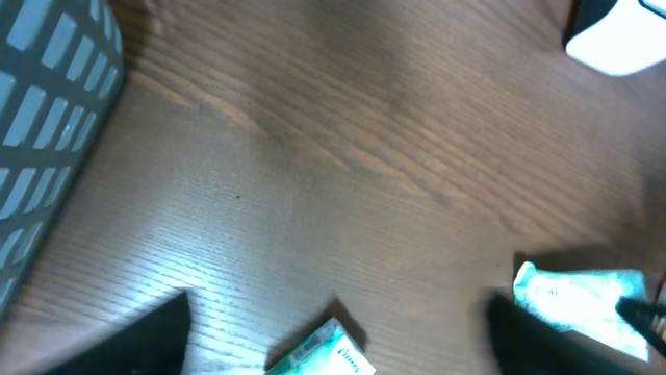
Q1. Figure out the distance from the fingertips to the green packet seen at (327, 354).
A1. Looks like 0.198 metres.

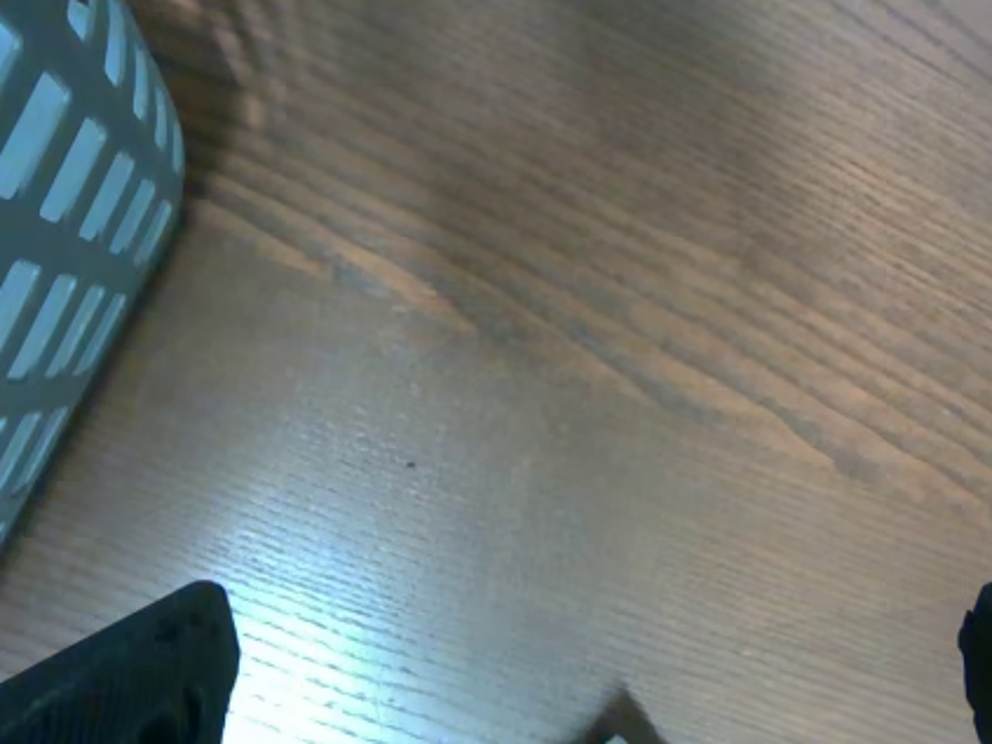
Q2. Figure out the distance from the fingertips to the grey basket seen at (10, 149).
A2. Looks like 0.130 metres.

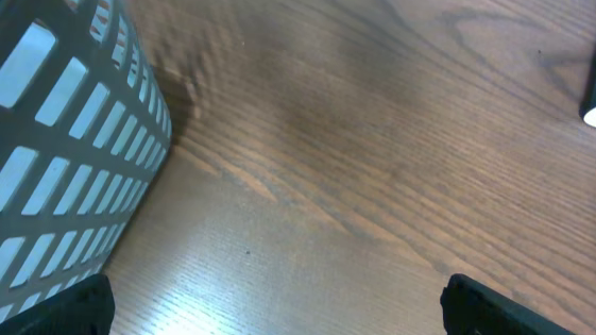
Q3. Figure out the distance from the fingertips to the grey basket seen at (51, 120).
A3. Looks like 0.100 metres.

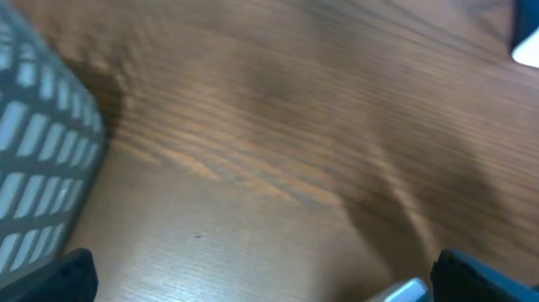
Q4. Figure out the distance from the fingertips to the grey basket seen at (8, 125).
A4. Looks like 0.148 metres.

